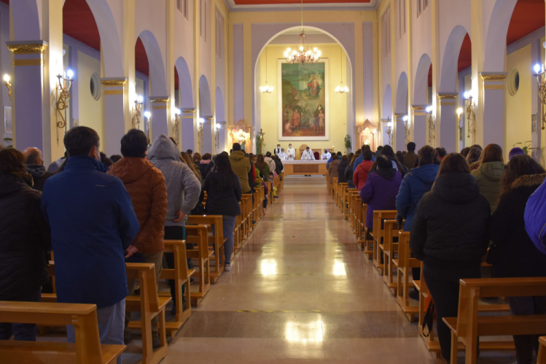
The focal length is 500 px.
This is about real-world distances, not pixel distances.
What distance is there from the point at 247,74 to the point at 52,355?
21.1 metres

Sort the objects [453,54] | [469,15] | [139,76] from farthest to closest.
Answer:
[139,76] > [453,54] > [469,15]

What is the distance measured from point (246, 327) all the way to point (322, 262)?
9.30 ft

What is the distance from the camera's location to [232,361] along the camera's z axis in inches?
151

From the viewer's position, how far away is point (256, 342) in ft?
13.9

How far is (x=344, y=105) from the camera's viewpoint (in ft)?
96.9

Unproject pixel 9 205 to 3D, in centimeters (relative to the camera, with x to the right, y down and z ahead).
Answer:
(-154, 14, 301)

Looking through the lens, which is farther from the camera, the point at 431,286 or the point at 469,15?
the point at 469,15

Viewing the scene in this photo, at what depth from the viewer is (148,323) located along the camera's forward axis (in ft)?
12.1

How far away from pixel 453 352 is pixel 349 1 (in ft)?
68.9

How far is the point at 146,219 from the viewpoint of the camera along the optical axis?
12.9 feet

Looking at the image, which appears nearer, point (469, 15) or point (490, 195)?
point (490, 195)

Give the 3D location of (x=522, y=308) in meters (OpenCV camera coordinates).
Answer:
(1.73, 0.88, 3.43)

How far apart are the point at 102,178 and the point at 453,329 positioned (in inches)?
94.1

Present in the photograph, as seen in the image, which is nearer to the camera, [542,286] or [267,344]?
[542,286]

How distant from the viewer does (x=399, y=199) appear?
16.7 feet

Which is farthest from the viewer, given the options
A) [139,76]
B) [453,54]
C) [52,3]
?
[139,76]

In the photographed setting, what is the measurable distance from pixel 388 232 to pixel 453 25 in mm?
8546

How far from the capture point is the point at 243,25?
23.0 meters

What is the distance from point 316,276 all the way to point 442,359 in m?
2.97

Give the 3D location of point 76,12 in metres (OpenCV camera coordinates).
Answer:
(-5.63, -4.86, 14.72)

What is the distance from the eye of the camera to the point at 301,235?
31.1 ft

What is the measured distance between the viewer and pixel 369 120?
74.4ft
